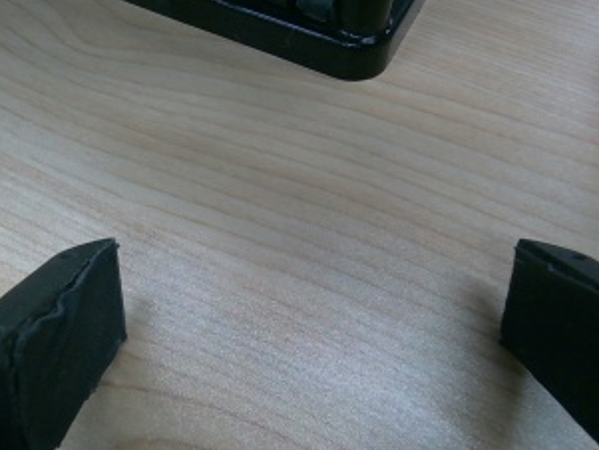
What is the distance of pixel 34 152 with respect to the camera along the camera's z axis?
0.117 m

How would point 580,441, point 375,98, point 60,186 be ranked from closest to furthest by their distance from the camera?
point 580,441 → point 60,186 → point 375,98

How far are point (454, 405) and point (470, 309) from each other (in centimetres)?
2.2

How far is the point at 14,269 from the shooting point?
0.100 metres

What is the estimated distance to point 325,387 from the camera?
0.091m

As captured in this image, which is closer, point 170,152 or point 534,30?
point 170,152

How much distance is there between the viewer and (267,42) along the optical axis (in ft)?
0.452

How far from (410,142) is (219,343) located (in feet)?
0.251

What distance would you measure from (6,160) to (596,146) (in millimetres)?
167

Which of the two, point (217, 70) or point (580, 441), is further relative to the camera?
point (217, 70)

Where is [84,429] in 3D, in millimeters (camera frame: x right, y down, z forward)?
(-43, 41, 84)

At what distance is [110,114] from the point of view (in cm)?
12.5

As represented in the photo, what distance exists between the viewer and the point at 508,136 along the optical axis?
0.421ft

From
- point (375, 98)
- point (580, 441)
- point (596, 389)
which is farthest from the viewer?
point (375, 98)

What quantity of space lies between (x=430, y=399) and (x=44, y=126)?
125 mm

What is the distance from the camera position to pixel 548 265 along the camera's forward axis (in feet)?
0.246

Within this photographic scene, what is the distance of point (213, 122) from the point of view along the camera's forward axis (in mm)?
126

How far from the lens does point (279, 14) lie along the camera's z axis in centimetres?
13.1

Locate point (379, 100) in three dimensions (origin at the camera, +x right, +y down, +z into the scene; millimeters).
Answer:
(24, -38, 133)

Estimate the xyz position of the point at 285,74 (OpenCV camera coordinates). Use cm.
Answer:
(-0.5, -4.7, 13.6)
